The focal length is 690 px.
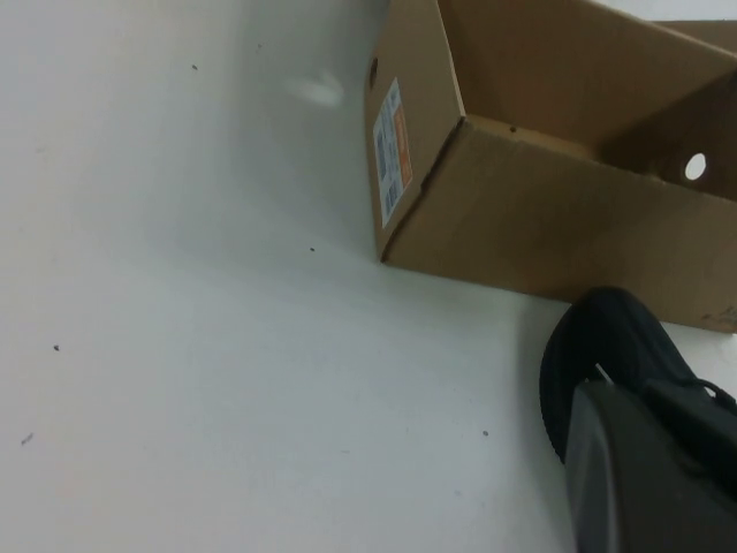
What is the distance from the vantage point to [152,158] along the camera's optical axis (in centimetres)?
45.4

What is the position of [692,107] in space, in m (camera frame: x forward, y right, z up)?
(0.623, 0.292, 0.158)

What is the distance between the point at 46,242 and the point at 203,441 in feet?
0.480

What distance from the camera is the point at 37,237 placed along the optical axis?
0.389 metres

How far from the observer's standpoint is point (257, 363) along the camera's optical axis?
38.3 cm

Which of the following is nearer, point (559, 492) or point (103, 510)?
point (103, 510)

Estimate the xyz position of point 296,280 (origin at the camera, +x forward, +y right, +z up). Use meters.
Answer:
(0.429, -0.041, 0.003)

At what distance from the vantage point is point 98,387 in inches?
13.64

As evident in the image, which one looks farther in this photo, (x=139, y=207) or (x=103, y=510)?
(x=139, y=207)

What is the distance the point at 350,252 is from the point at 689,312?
0.260 metres

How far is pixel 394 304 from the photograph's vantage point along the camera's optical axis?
443mm

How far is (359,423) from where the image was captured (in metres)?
0.379

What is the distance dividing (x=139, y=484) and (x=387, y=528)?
0.121 meters

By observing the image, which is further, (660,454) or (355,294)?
(355,294)

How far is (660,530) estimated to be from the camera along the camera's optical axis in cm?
6.9

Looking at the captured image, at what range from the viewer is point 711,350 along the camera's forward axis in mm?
527

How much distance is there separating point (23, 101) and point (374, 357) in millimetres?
278

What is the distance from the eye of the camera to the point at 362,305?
17.08 inches

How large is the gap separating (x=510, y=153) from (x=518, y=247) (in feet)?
0.273

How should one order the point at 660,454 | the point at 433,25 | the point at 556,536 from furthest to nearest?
the point at 433,25
the point at 556,536
the point at 660,454

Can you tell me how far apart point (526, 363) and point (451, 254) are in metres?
0.086

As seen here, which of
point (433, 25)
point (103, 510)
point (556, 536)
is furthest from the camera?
point (433, 25)

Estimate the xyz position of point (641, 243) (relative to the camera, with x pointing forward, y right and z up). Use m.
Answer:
(0.453, 0.180, 0.027)
